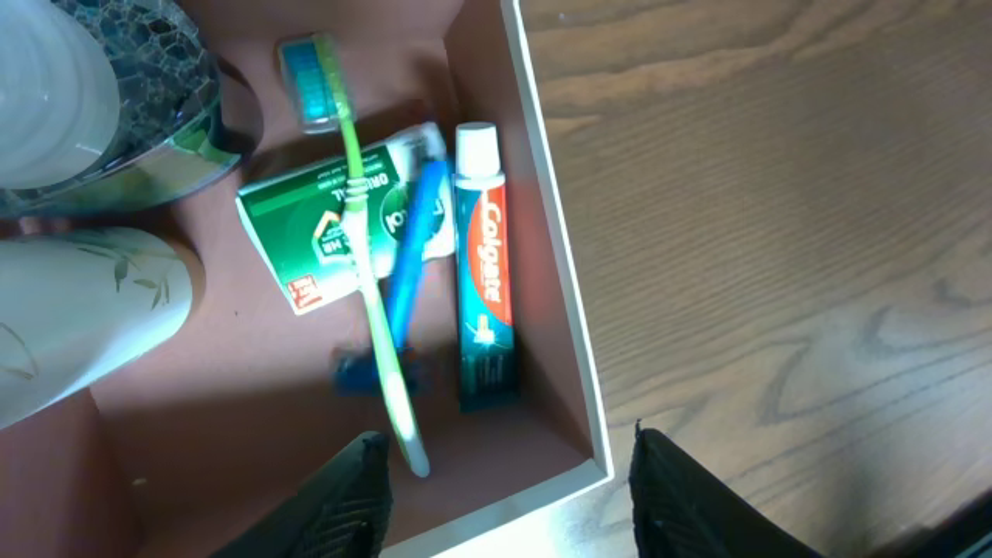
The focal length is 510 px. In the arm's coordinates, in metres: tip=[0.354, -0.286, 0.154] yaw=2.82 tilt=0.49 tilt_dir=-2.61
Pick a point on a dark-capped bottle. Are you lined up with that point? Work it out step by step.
Dark-capped bottle: pixel (107, 93)
Spot straight below the gripper: (398, 327)
Gap right in the picture ≈ -0.075 m
Gap up in the picture ≈ 0.072 m
Picture right, in the arm's axes = (cos(yaw), sin(yaw)) = (cos(2.82), sin(2.82)) = (-0.949, 0.316)
Picture up, in the arm's axes = (-sin(yaw), cos(yaw)) = (-0.316, -0.949)
Move = gap right × picture right + gap up × picture up = -0.075 × (-0.949, 0.316) + 0.072 × (-0.316, -0.949) = (0.048, -0.092) m
New position = tip + move = (0.354, -0.286) + (0.048, -0.092) = (0.402, -0.378) m
Distance to move = √(0.048² + (-0.092)²) = 0.104 m
Lined up (within 0.02 m)? 0.104 ≥ 0.02, so no
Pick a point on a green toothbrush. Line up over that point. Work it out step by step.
Green toothbrush: pixel (372, 295)
Spot straight below the gripper: (398, 327)
Gap right in the picture ≈ -0.012 m
Gap up in the picture ≈ 0.016 m
Picture right, in the arm's axes = (cos(yaw), sin(yaw)) = (cos(2.82), sin(2.82)) = (-0.949, 0.316)
Picture up, in the arm's axes = (-sin(yaw), cos(yaw)) = (-0.316, -0.949)
Move = gap right × picture right + gap up × picture up = -0.012 × (-0.949, 0.316) + 0.016 × (-0.316, -0.949) = (0.006, -0.019) m
New position = tip + move = (0.354, -0.286) + (0.006, -0.019) = (0.360, -0.305) m
Distance to move = √(0.006² + (-0.019)²) = 0.01992 m
Already lined up (within 0.02 m)? 0.01992 < 0.02, so yes
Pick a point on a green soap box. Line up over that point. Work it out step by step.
Green soap box: pixel (318, 233)
Spot straight below the gripper: (398, 327)
Gap right in the picture ≈ -0.032 m
Gap up in the picture ≈ 0.041 m
Picture right, in the arm's axes = (cos(yaw), sin(yaw)) = (cos(2.82), sin(2.82)) = (-0.949, 0.316)
Picture up, in the arm's axes = (-sin(yaw), cos(yaw)) = (-0.316, -0.949)
Move = gap right × picture right + gap up × picture up = -0.032 × (-0.949, 0.316) + 0.041 × (-0.316, -0.949) = (0.017, -0.049) m
New position = tip + move = (0.354, -0.286) + (0.017, -0.049) = (0.371, -0.335) m
Distance to move = √(0.017² + (-0.049)²) = 0.052 m
Already lined up (within 0.02 m)? 0.052 ≥ 0.02, so no
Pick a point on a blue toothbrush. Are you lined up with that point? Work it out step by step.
Blue toothbrush: pixel (406, 265)
Spot straight below the gripper: (398, 327)
Gap right in the picture ≈ 0.003 m
Gap up in the picture ≈ 0.028 m
Picture right, in the arm's axes = (cos(yaw), sin(yaw)) = (cos(2.82), sin(2.82)) = (-0.949, 0.316)
Picture up, in the arm's axes = (-sin(yaw), cos(yaw)) = (-0.316, -0.949)
Move = gap right × picture right + gap up × picture up = 0.003 × (-0.949, 0.316) + 0.028 × (-0.316, -0.949) = (-0.012, -0.026) m
New position = tip + move = (0.354, -0.286) + (-0.012, -0.026) = (0.342, -0.312) m
Distance to move = √((-0.012)² + (-0.026)²) = 0.029 m
Lined up (within 0.02 m)? 0.029 ≥ 0.02, so no
